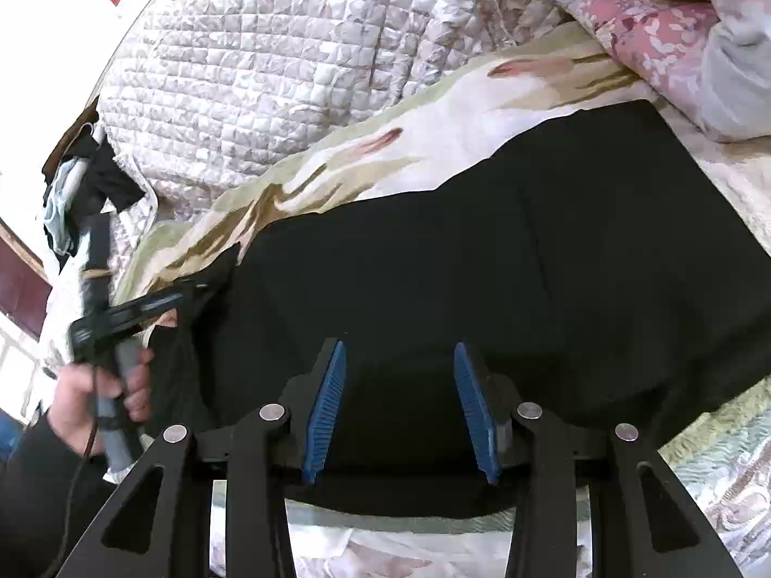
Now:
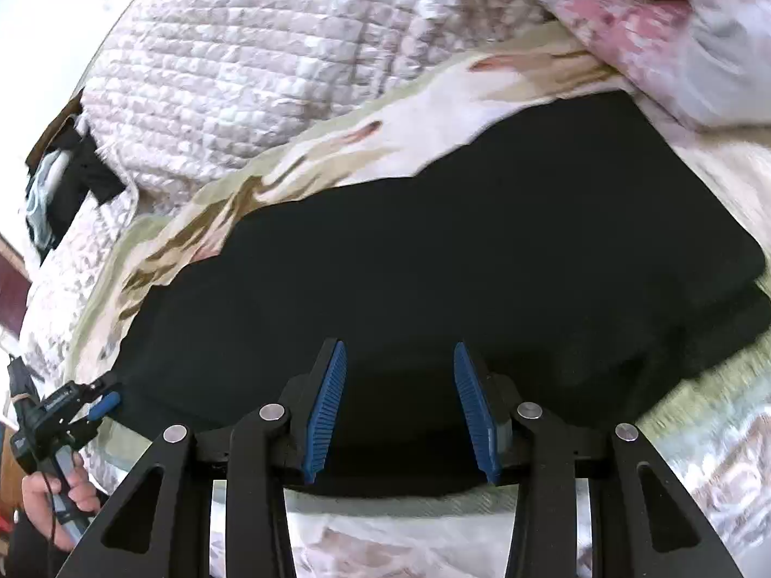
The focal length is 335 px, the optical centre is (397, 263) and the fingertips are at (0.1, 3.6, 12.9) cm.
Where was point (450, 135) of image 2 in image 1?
[471, 145]
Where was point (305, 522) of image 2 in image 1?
[329, 536]
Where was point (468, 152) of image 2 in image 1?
[490, 163]
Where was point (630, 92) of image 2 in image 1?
[653, 101]
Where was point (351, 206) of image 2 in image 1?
[375, 222]
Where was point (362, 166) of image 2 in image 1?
[383, 176]
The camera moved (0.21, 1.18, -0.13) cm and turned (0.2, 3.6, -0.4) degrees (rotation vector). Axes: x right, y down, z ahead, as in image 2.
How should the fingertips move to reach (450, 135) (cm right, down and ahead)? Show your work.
Match in image 1: (471, 145)
Lens distortion: too large to triangulate
Estimated depth ≈ 26.7 cm
Right of the camera ≈ 4.4 cm
Down from the camera ≈ -10.9 cm
From the fingertips = (right, down, depth) - fingertips = (4.4, -10.9, 26.7) - (0.1, 3.6, 12.9) = (4.3, -14.5, 13.8) cm
Is that point where the fingertips would close? no
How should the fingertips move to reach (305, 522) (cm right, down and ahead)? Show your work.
Match in image 1: (329, 536)
Lens distortion: too large to triangulate
Estimated depth ≈ 13.7 cm
Right of the camera ≈ -5.1 cm
Down from the camera ≈ 14.2 cm
From the fingertips = (right, down, depth) - fingertips = (-5.1, 14.2, 13.7) - (0.1, 3.6, 12.9) = (-5.2, 10.6, 0.8) cm
Is that point where the fingertips would close? no
